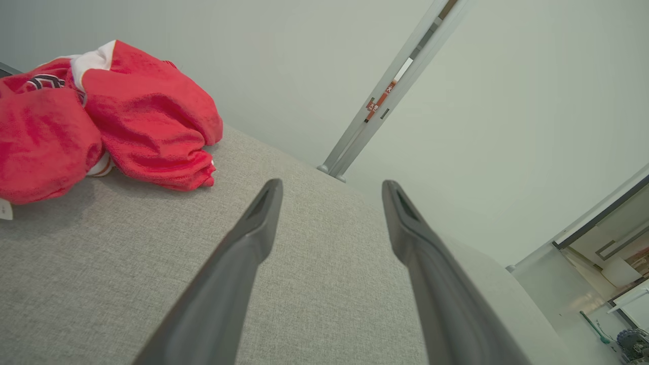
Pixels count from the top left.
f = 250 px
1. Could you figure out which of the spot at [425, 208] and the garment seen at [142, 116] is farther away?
spot at [425, 208]
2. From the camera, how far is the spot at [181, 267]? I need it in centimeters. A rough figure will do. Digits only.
20
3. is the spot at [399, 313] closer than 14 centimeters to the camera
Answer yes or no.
no
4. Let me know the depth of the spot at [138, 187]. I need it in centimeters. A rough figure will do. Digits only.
24
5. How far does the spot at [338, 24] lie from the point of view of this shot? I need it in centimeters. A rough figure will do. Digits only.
60
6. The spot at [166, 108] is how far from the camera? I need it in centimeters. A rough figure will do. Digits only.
24
